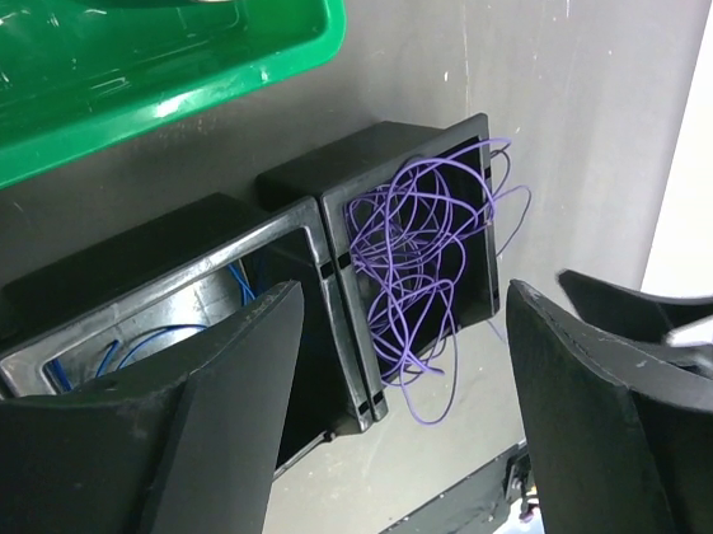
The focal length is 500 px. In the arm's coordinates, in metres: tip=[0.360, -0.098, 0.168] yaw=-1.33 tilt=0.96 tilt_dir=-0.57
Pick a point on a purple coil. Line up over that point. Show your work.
Purple coil: at (417, 254)
Going straight down, the gripper lands at: (244, 233)
Error right in the image ≈ 0.133 m
Error up in the image ≈ -0.046 m
Image right, in the arm's axes = (cos(yaw), sin(yaw)) = (cos(-1.33), sin(-1.33)) = (0.238, -0.971)
Image up, in the arm's axes = (-sin(yaw), cos(yaw)) = (0.971, 0.238)
Move = error right × image right + error up × image up = 0.133 × (0.238, -0.971) + (-0.046) × (0.971, 0.238) = (-0.013, -0.140) m
New position = tip + move = (0.360, -0.098) + (-0.013, -0.140) = (0.347, -0.238) m
Length of the move = √((-0.013)² + (-0.140)²) = 0.141 m
Lined up before moving (within 0.02 m)? 0.141 ≥ 0.02, so no
